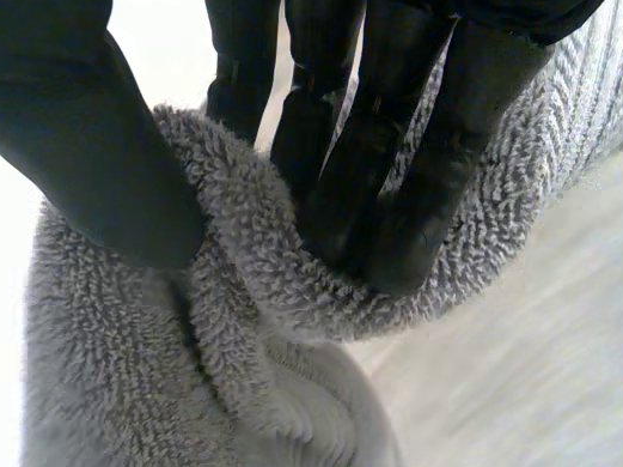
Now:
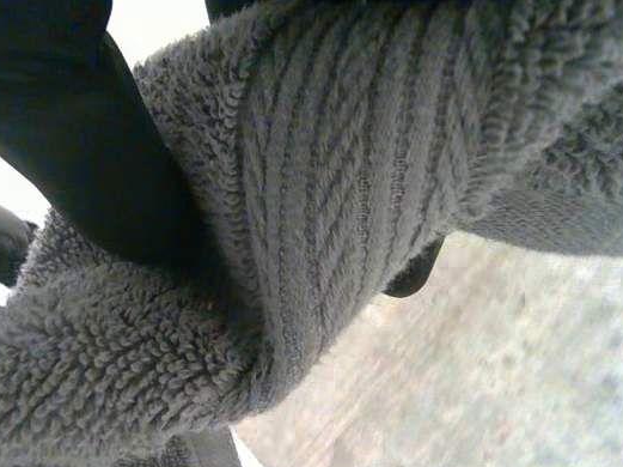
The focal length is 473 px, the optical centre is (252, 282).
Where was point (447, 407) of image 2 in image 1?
[487, 347]
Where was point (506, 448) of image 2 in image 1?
[548, 389]
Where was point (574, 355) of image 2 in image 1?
out of view
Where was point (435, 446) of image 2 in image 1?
[472, 386]
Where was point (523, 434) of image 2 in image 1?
[567, 375]
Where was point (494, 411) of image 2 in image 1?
[537, 352]
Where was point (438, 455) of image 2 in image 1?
[474, 396]
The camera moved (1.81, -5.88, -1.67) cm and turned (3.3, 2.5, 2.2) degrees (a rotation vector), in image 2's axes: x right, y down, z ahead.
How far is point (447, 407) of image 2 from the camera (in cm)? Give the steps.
Same point in image 1: (487, 347)
Lens distortion: small
With the camera's turn undone = (487, 347) rotated by (-3.3, -2.5, -2.2) degrees = (467, 365)
Disparity in y = 365 - 407 = -42 px
Pixels from centre = 365 - 282 = 83 px
Depth = (focal length × move down - pixels from centre × move ahead) / disparity = (473 × (-5.88) - 83 × (-1.67)) / (-42) = (-2781.24 - (-138.61)) / (-42) = -2642.63 / (-42) = 62.9 cm
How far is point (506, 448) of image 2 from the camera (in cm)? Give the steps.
Same point in image 1: (548, 389)
Lens distortion: small
With the camera's turn undone = (548, 389) rotated by (-3.3, -2.5, -2.2) degrees = (528, 404)
Disparity in y = 404 - 448 = -44 px
Pixels from centre = 404 - 282 = 122 px
Depth = (focal length × move down - pixels from centre × move ahead) / disparity = (473 × (-5.88) - 122 × (-1.67)) / (-44) = (-2781.24 - (-203.74)) / (-44) = -2577.5 / (-44) = 58.6 cm
